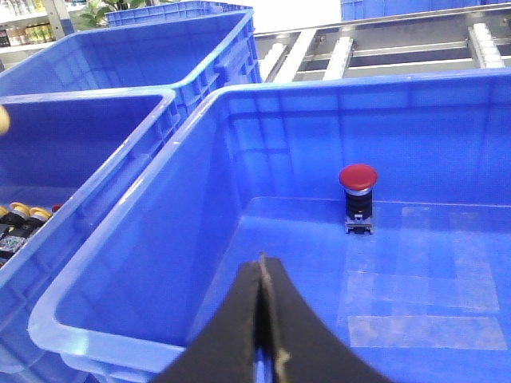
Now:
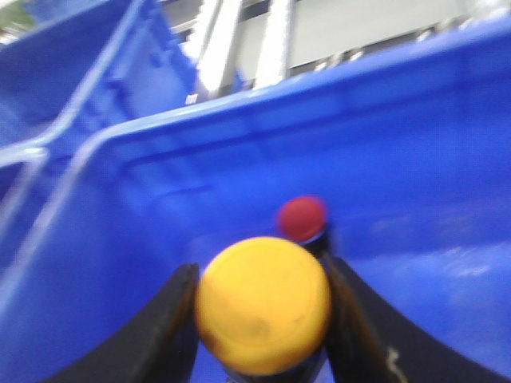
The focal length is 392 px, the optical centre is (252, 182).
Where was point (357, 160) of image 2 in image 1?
[404, 149]
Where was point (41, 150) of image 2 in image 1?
[173, 91]
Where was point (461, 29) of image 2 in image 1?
[497, 65]
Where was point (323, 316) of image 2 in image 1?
moved
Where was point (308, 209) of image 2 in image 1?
[363, 172]
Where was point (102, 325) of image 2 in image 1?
[196, 217]
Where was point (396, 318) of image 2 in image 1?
on the gripper
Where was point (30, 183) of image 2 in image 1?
[164, 109]
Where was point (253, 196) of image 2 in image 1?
[315, 166]
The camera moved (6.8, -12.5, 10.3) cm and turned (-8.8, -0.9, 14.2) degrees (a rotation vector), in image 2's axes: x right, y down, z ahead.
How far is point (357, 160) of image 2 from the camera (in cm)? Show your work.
Same point in image 1: (404, 149)
Lens distortion: small
Without the rotation = (404, 149) rotated by (8.8, 0.9, -14.2) degrees = (395, 48)
Parallax in y = 48 - 160 = -112 px
Pixels from centre = 48 - 182 = -134 px
Depth = (focal length * move down - pixels from centre * move ahead) / parallax = (392 * (-12.5) - (-134) * 10.3) / (-112) = (-4900 - (-1380.2)) / (-112) = -3519.8 / (-112) = 31.4 cm
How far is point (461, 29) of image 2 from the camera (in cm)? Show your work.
Same point in image 1: (497, 65)
Lens distortion: small
Without the rotation = (497, 65) rotated by (8.8, 0.9, -14.2) degrees = (477, -69)
Parallax in y = -69 - 29 = -98 px
Pixels from centre = -69 - 182 = -251 px
Depth = (focal length * move down - pixels from centre * move ahead) / parallax = (392 * (-12.5) - (-251) * 10.3) / (-98) = (-4900 - (-2585.3)) / (-98) = -2314.7 / (-98) = 23.6 cm
